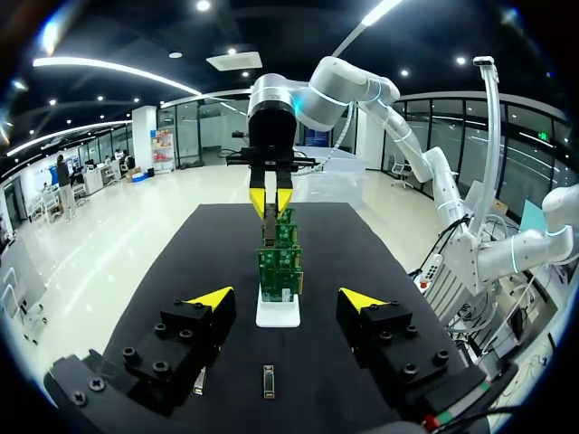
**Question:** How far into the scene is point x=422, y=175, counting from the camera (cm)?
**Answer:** 69.0

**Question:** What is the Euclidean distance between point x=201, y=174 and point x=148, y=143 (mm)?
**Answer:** 2334

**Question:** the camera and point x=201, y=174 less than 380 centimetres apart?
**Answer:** No.

